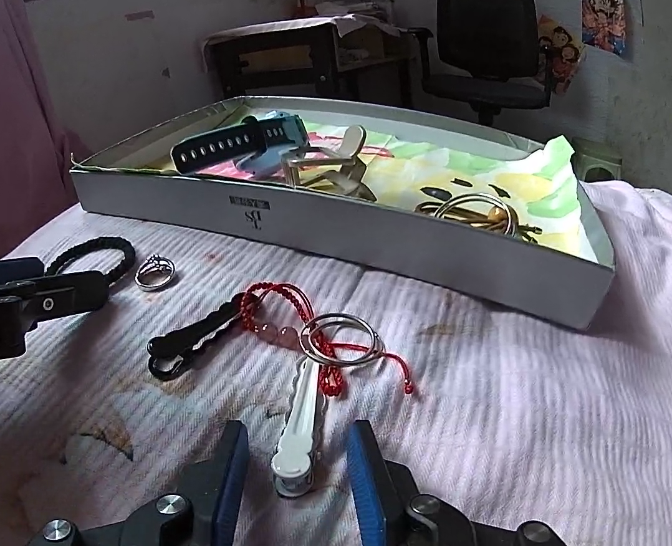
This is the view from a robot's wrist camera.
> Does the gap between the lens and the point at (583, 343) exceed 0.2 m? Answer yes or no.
no
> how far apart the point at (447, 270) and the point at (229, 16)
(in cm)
Looks like 127.5 cm.
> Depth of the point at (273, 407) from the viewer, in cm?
It's 12.3 cm away.
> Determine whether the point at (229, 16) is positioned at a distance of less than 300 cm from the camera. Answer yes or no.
yes
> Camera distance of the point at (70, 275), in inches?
I'd say 5.4 in.
